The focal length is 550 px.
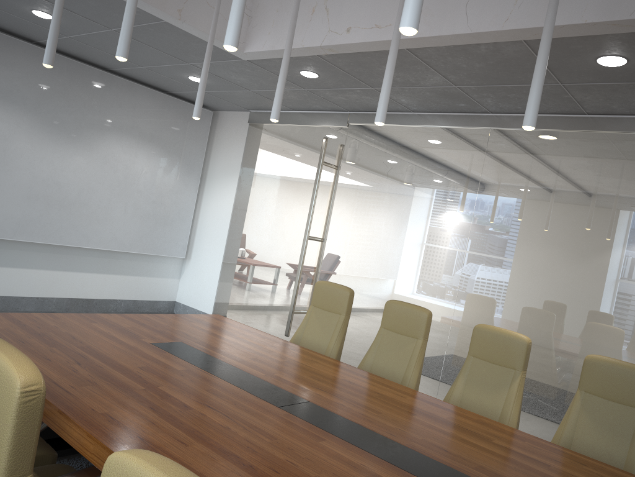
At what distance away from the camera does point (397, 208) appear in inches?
268

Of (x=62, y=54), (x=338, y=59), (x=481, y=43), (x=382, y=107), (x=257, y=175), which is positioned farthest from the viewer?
(x=257, y=175)

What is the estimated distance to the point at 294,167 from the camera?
26.1ft

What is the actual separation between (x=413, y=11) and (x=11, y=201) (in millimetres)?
6551

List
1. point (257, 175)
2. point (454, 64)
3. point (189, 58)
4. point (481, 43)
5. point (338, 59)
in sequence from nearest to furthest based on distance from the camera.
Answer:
1. point (481, 43)
2. point (454, 64)
3. point (338, 59)
4. point (189, 58)
5. point (257, 175)

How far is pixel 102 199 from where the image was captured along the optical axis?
7.89 metres

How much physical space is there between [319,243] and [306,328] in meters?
2.50

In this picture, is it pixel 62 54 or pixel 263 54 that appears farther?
pixel 62 54

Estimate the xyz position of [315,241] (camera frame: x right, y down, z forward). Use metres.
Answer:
(-0.03, 0.05, 7.57)

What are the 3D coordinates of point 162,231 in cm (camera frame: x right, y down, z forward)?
(-247, -11, 874)

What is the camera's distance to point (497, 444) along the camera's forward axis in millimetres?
3011

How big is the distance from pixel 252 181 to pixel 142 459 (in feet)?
25.2

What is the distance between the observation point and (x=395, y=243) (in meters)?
6.76

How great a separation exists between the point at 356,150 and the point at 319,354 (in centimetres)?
365

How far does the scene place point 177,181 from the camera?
8.81m

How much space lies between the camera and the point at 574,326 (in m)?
5.38

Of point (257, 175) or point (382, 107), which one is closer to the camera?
point (382, 107)

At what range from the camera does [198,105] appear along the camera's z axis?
492 centimetres

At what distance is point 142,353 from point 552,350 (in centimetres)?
402

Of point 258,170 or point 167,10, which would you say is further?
point 258,170

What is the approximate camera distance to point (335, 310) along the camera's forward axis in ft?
16.5

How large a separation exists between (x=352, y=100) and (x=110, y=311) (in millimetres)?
4904

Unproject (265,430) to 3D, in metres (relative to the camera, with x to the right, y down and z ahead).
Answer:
(-0.24, 0.89, 2.56)
